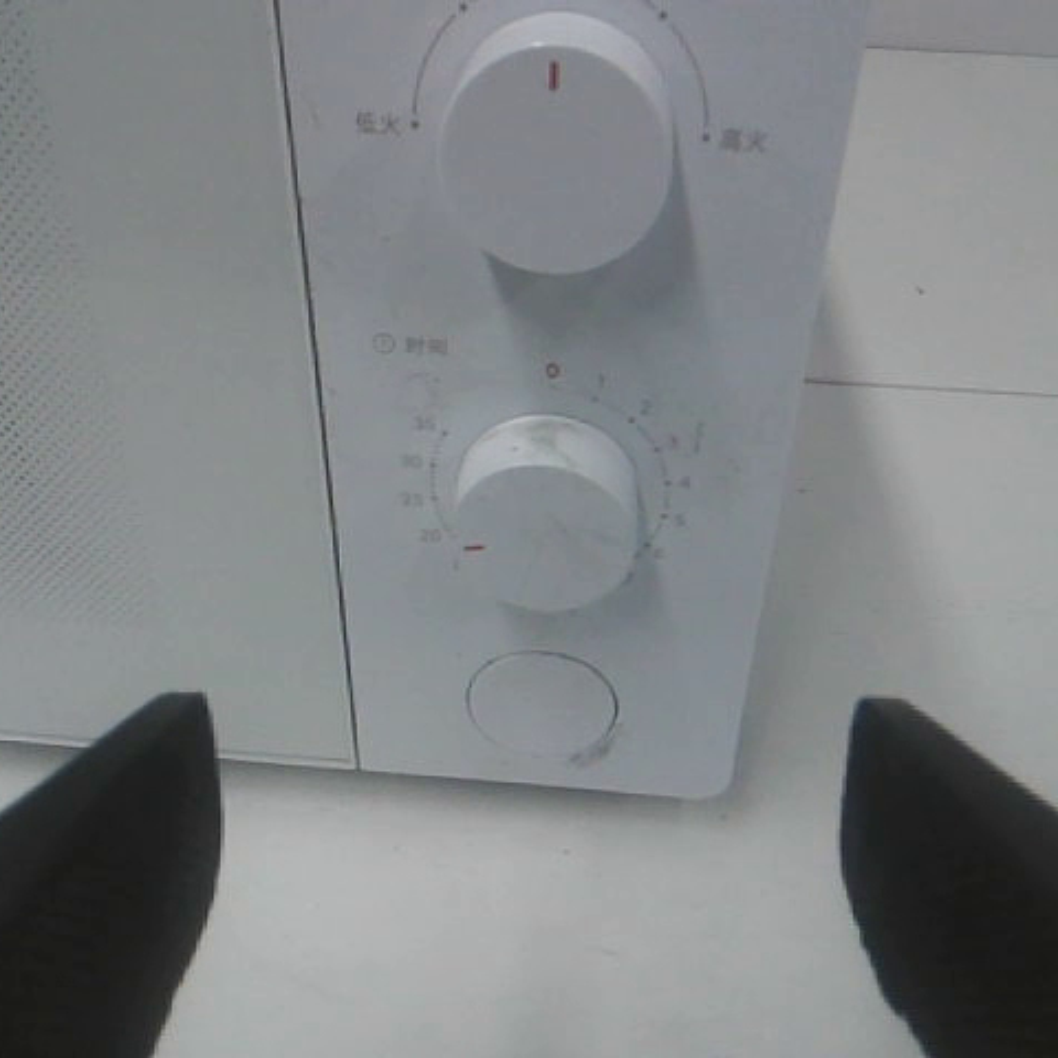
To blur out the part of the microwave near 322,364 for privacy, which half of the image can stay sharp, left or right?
right

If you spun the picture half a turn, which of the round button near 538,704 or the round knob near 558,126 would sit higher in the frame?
the round button

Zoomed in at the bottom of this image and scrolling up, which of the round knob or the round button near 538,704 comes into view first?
the round button

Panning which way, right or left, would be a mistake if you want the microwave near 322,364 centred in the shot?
right

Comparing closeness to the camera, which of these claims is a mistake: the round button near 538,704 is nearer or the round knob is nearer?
the round button is nearer

